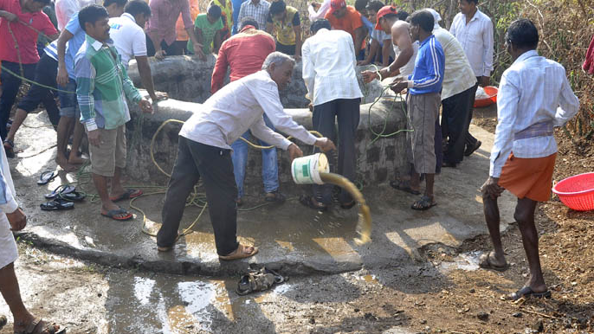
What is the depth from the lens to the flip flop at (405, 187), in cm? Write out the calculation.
Opposite edges: (390, 182), (420, 192)
True size across the line of sight ≈ 32.2 cm
Apparent size = √((420 - 390)² + (192 - 182)²) = 32 px
Focal length ≈ 590 px
Depth = focal length · true size / apparent size = 590 · 32.2 / 32 = 593.7 cm
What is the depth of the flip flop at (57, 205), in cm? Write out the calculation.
Opposite edges: (39, 205), (74, 203)
True size across the line of sight ≈ 32.5 cm
Apparent size = √((74 - 39)² + (205 - 203)²) = 35 px
Depth = focal length · true size / apparent size = 590 · 32.5 / 35 = 547.9 cm
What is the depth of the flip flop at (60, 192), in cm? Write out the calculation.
Opposite edges: (44, 197), (75, 186)
True size across the line of sight ≈ 31.7 cm
Apparent size = √((75 - 44)² + (197 - 186)²) = 33 px
Depth = focal length · true size / apparent size = 590 · 31.7 / 33 = 566.8 cm
